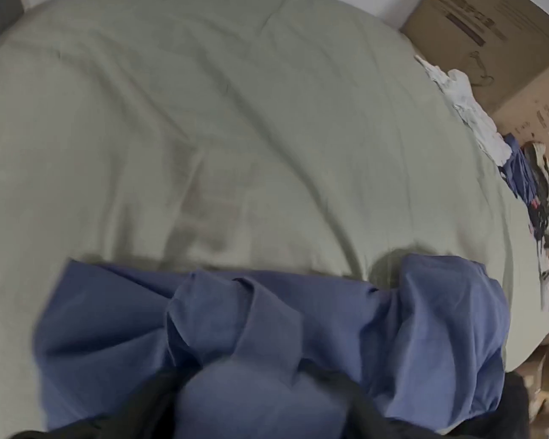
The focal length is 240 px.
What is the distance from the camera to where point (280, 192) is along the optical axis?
18.7 cm

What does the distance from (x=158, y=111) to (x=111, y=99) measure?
0.187 feet

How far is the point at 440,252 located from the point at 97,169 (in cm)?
33.6

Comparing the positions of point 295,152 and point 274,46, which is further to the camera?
point 274,46

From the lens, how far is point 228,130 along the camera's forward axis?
199 mm

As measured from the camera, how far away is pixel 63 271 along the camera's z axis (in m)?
0.116

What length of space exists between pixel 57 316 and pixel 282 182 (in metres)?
0.197

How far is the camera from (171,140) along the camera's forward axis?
0.179 m

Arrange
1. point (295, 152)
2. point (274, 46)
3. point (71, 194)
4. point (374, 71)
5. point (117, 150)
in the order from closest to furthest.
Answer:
point (71, 194), point (117, 150), point (295, 152), point (274, 46), point (374, 71)

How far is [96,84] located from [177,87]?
0.094 metres

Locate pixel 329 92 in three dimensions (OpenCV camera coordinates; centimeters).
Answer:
(6.9, -15.8, 27.2)

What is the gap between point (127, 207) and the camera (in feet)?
0.483

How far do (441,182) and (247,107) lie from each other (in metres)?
0.265

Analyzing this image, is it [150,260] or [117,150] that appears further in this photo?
[117,150]

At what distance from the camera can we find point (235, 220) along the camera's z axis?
0.547 feet

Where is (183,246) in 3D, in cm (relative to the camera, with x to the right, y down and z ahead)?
(-5.9, 1.7, 14.8)

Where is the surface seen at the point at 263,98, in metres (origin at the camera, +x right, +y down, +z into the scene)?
(-0.009, -0.124, 0.230)

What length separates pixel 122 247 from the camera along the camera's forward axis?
0.445 feet

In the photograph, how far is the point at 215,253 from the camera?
0.501 feet

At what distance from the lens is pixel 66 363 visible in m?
0.098

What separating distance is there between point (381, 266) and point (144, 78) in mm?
293

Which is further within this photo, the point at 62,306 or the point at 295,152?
the point at 295,152

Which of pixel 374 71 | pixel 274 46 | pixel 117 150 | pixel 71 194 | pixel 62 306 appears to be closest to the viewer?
pixel 62 306
